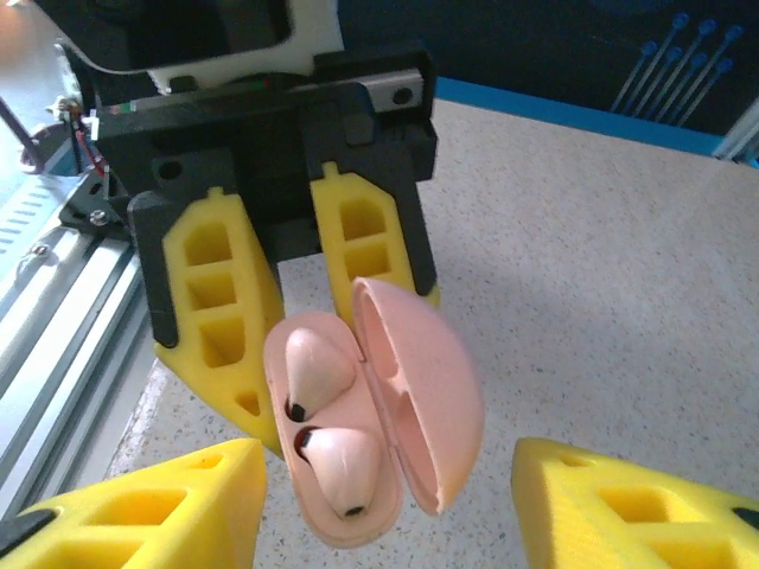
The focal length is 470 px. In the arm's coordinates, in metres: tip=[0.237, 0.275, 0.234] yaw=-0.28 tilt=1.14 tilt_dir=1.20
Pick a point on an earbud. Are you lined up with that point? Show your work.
Earbud: pixel (344, 456)
Going straight down, the gripper lands at: (388, 461)
Error right in the image ≈ -0.010 m
Error up in the image ≈ -0.003 m
Image right, in the arm's axes = (cos(yaw), sin(yaw)) = (cos(-0.28), sin(-0.28)) = (0.961, -0.276)
Image up, in the arm's axes = (-sin(yaw), cos(yaw)) = (0.276, 0.961)
Move = error right × image right + error up × image up = -0.010 × (0.961, -0.276) + (-0.003) × (0.276, 0.961) = (-0.010, 0.000) m
Goal = tip + move = (0.237, 0.275) + (-0.010, 0.000) = (0.227, 0.275) m
Distance to move = √((-0.010)² + 0.000²) = 0.010 m
Lined up (within 0.02 m)? 0.010 < 0.02, so yes
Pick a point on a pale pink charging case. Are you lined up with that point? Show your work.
Pale pink charging case: pixel (415, 396)
Going straight down, the gripper lands at: (388, 461)
Error right in the image ≈ 0.000 m
Error up in the image ≈ 0.003 m
Image right, in the arm's axes = (cos(yaw), sin(yaw)) = (cos(-0.28), sin(-0.28)) = (0.961, -0.276)
Image up, in the arm's axes = (-sin(yaw), cos(yaw)) = (0.276, 0.961)
Move = error right × image right + error up × image up = 0.000 × (0.961, -0.276) + 0.003 × (0.276, 0.961) = (0.001, 0.003) m
Goal = tip + move = (0.237, 0.275) + (0.001, 0.003) = (0.238, 0.278) m
Distance to move = √(0.001² + 0.003²) = 0.003 m
Lined up (within 0.02 m)? 0.003 < 0.02, so yes
